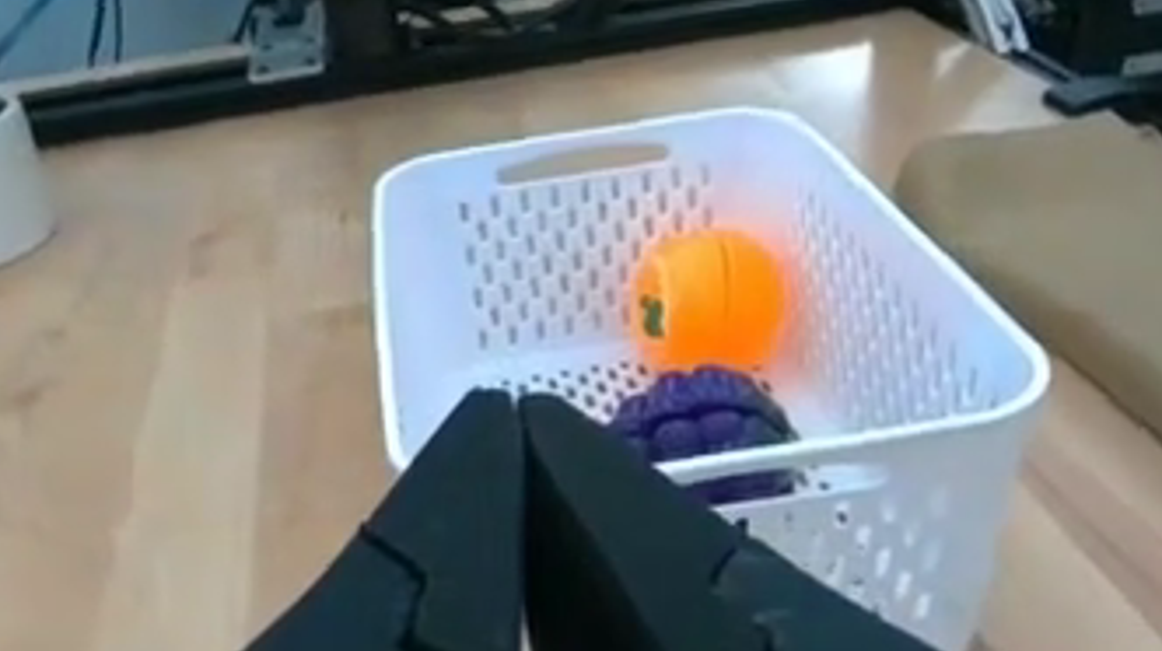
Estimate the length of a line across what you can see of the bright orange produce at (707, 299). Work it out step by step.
Physical span: about 5.4 cm
Opposite edges: (631, 297), (792, 303)
Span in the image = sqrt((792 - 631)^2 + (303 - 297)^2) = 161 px
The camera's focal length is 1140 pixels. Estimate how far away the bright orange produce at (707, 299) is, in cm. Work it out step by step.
Depth = focal length * physical span / span in the image = 1140 * 5.4 / 161 = 38.2 cm
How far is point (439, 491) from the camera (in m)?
0.083
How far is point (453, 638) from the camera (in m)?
0.062
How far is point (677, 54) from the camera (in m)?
0.732
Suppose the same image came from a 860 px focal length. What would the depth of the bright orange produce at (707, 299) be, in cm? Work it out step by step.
Depth = focal length * physical span / span in the image = 860 * 5.4 / 161 = 28.8 cm
